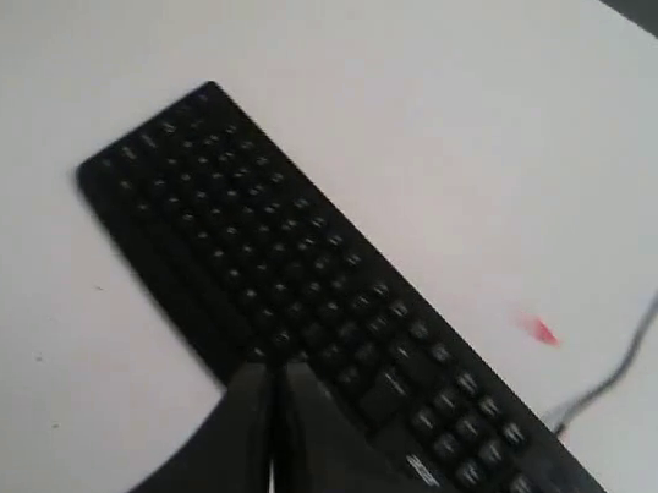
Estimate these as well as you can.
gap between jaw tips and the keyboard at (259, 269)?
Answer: The straight-line distance between the gripper tips and the keyboard at (259, 269) is 30.3 cm.
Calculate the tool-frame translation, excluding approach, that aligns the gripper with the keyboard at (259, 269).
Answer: To line the gripper up with the keyboard at (259, 269) in its own frame, it should move 0.3 cm left and 7.4 cm down.
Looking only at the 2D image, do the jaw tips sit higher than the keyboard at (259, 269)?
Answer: No.
